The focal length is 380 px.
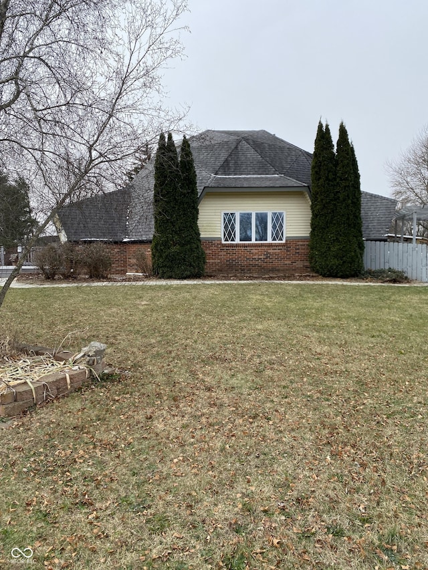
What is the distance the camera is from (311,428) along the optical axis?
3.24 m

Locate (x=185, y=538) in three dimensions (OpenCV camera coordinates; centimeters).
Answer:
(-15, 134, 200)

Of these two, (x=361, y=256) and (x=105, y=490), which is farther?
(x=361, y=256)

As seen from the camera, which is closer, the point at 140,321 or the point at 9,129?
the point at 9,129

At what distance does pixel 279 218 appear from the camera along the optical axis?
52.7ft

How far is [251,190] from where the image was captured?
15352mm

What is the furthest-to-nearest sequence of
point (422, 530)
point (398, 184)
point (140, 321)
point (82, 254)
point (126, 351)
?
point (398, 184) > point (82, 254) > point (140, 321) > point (126, 351) > point (422, 530)

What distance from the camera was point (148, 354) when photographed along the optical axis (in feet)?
17.5

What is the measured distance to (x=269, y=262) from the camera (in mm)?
16109

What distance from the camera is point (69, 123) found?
455 centimetres

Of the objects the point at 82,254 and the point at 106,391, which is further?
the point at 82,254

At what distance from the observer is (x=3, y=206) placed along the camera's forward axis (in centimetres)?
443

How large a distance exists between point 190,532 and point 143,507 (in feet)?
1.15

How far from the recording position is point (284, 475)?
8.47ft

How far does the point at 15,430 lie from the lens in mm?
3156

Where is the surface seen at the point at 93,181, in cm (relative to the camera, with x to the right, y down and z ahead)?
(-146, -126, 461)

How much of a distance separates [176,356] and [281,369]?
4.75 ft

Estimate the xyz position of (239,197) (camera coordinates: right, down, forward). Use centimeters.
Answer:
(107, -364, 1580)

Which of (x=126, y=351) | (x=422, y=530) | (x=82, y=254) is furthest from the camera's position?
(x=82, y=254)

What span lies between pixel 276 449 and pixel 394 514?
0.92m

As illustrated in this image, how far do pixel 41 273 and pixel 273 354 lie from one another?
525 inches

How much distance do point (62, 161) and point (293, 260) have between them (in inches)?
502

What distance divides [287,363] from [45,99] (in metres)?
4.41
